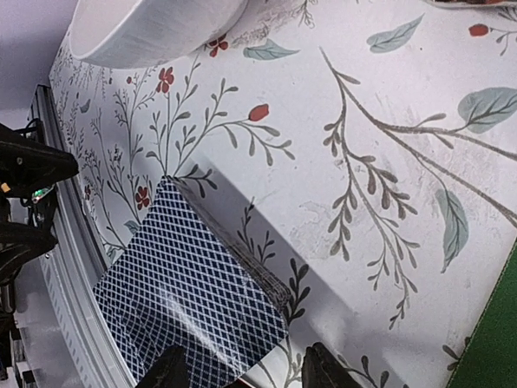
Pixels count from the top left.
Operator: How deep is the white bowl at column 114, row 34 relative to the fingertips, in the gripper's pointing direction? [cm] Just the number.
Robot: 4.7
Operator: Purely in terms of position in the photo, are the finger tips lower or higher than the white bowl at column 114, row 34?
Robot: lower
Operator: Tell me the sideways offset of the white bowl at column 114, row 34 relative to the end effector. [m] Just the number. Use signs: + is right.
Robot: -0.048
